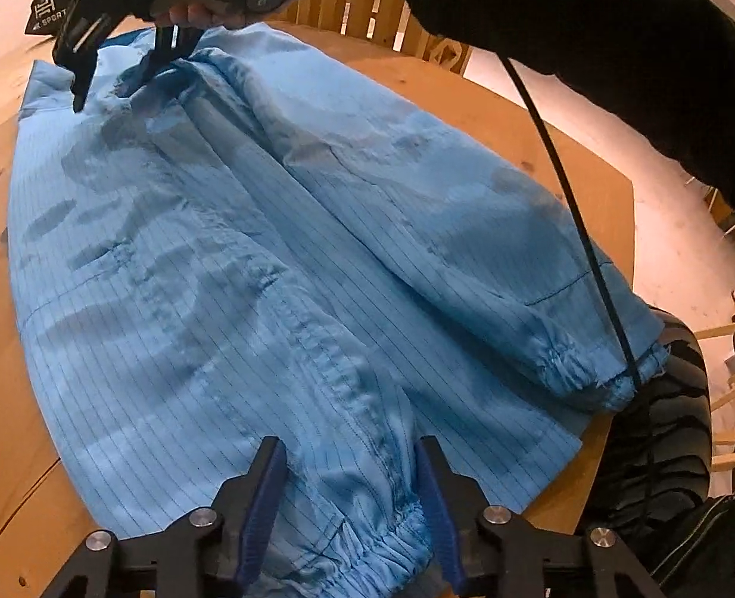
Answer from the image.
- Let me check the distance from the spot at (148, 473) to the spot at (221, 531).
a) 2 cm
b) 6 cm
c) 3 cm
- b
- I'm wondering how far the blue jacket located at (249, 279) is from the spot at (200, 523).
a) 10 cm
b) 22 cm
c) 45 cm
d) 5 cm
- a
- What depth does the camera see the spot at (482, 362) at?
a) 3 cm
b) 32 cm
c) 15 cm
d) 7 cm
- c
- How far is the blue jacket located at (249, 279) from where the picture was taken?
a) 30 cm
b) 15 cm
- b
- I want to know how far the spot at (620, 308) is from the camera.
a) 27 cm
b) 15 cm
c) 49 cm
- b
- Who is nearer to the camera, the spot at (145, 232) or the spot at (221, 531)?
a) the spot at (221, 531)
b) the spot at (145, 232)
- a
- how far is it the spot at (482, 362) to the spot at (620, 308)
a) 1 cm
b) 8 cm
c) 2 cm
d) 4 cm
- b
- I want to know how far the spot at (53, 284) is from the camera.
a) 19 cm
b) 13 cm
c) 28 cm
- b
